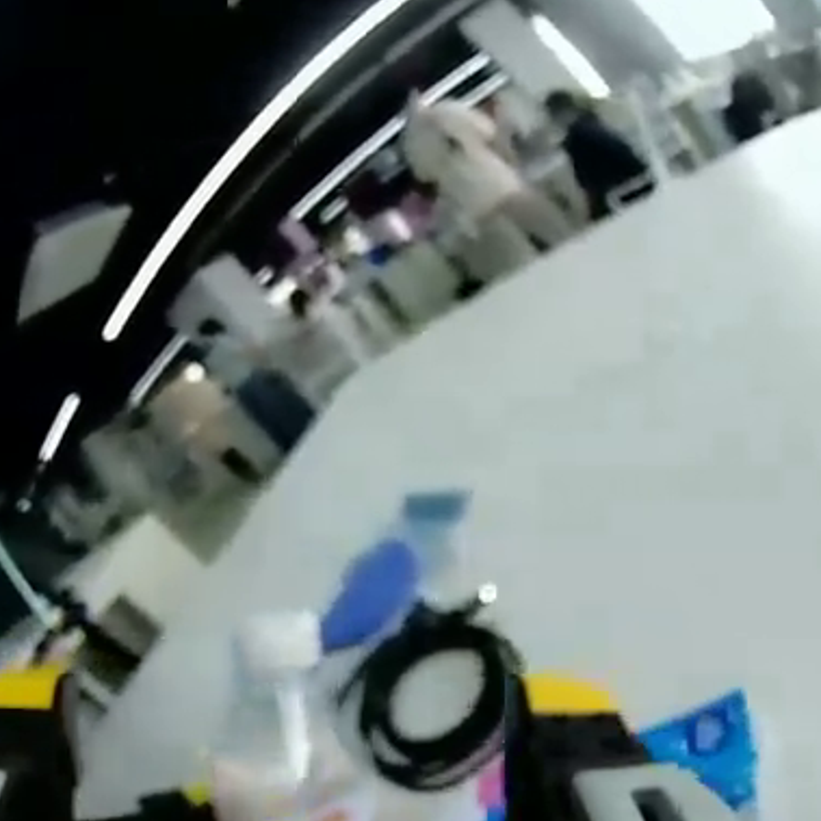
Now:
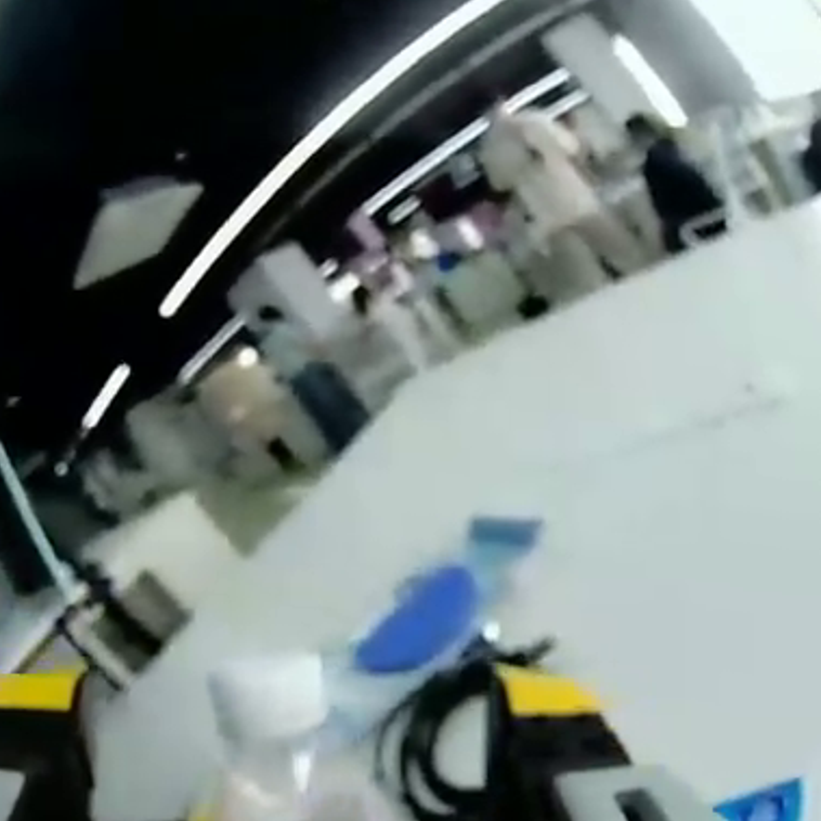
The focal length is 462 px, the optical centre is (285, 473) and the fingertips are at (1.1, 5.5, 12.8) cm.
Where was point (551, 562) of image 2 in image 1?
[480, 526]
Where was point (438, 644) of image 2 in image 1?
[384, 614]
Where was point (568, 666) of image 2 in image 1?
[503, 617]
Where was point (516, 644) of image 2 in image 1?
[452, 604]
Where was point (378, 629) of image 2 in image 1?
[330, 609]
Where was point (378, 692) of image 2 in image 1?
[334, 667]
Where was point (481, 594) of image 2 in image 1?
[420, 564]
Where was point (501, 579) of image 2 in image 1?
[436, 548]
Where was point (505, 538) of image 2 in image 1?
[438, 511]
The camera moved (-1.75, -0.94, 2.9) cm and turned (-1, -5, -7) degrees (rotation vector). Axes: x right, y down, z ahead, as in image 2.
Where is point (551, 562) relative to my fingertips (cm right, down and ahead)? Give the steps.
In image 1: (480, 526)
Lens distortion: too large to triangulate
Depth by eye ~ 29.6 cm
Right of the camera ~ 19.6 cm
Down from the camera ~ 6.5 cm
Offset = (right, down, depth) - fingertips = (19.6, 6.5, 29.6) - (1.1, 5.5, 12.8) = (18.5, 1.0, 16.8) cm
If I closed now, would that point be between the fingertips? no
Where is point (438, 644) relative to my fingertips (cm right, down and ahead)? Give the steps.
In image 1: (384, 614)
Lens distortion: too large to triangulate
Depth by eye ~ 28.9 cm
Right of the camera ~ 10.5 cm
Down from the camera ~ 11.7 cm
Offset = (right, down, depth) - fingertips = (10.5, 11.7, 28.9) - (1.1, 5.5, 12.8) = (9.4, 6.2, 16.1) cm
If I closed now, would that point be between the fingertips? no
